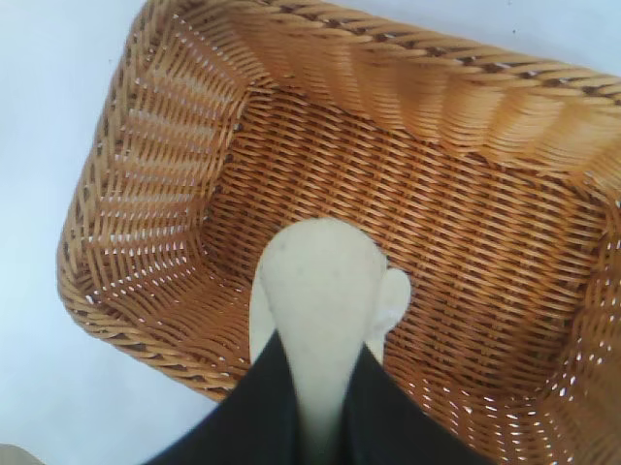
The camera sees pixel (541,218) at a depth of 268 mm.
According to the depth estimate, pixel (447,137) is 269 mm from the camera.
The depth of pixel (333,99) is 294 mm.
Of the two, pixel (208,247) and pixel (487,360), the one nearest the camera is pixel (487,360).
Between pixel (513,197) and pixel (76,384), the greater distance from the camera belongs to pixel (76,384).
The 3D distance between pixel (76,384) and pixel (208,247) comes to 144 mm.
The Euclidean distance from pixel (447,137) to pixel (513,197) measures 49 mm.
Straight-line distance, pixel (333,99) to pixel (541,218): 134 mm.
